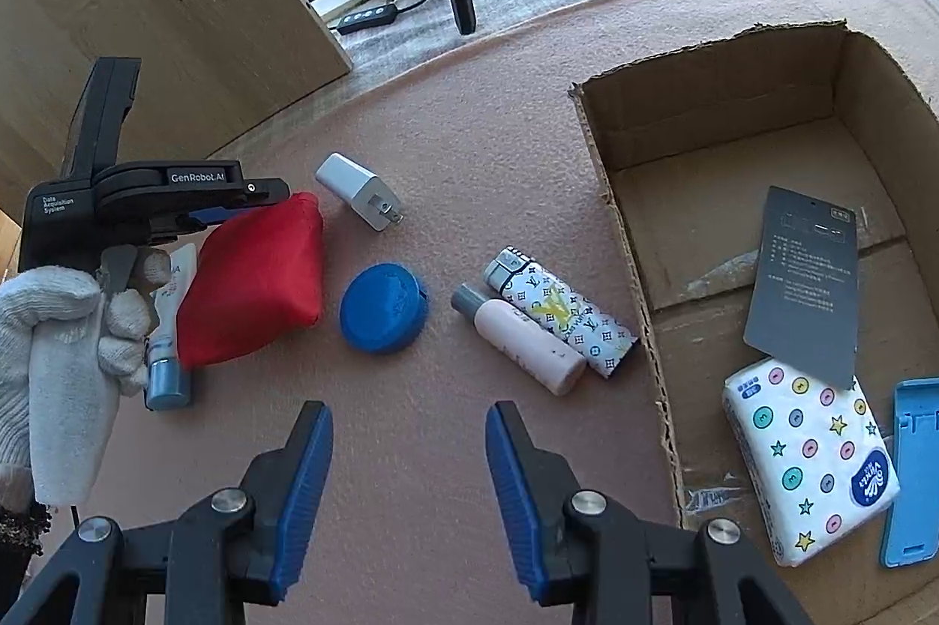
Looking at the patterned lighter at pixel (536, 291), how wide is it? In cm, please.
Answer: I'd say 2.2 centimetres.
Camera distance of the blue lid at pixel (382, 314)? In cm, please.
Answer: Close to 24.2 centimetres.
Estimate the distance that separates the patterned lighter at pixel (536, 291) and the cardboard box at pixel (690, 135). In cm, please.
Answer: My estimate is 11.3 centimetres.
